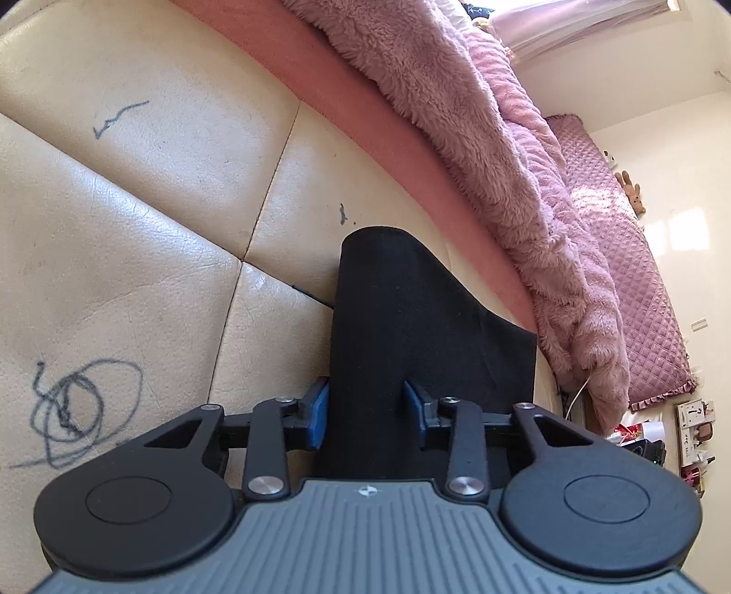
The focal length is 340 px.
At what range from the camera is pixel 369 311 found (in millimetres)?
147

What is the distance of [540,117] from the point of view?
1053mm

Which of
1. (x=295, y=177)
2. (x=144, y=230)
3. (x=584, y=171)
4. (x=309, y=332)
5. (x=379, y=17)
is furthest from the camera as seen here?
(x=584, y=171)

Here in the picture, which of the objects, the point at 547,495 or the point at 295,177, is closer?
the point at 547,495

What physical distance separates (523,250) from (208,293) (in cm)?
48.4

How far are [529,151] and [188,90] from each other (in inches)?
42.95

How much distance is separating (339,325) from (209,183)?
91mm

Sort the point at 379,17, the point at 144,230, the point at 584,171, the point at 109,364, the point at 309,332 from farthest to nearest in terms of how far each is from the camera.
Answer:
the point at 584,171, the point at 379,17, the point at 309,332, the point at 144,230, the point at 109,364

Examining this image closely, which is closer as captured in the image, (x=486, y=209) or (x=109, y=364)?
(x=109, y=364)

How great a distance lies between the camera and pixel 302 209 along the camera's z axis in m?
0.185

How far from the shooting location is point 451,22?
4.373 ft

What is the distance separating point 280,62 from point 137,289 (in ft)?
0.683

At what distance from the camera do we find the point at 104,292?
9.3 centimetres

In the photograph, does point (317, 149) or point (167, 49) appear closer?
point (167, 49)

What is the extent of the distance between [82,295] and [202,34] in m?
0.193

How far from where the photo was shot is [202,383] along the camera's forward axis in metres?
0.115

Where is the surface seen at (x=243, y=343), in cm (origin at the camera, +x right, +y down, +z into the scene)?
(-5.1, 1.6, 13.5)

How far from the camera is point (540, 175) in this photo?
33.20 inches

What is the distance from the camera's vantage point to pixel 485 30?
4.571 feet

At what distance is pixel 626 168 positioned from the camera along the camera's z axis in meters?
1.604

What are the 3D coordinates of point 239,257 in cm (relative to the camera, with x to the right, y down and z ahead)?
(-5.7, -2.1, 14.4)

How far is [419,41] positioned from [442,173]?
151 millimetres

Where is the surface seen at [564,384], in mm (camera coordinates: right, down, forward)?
(433, 172, 635)
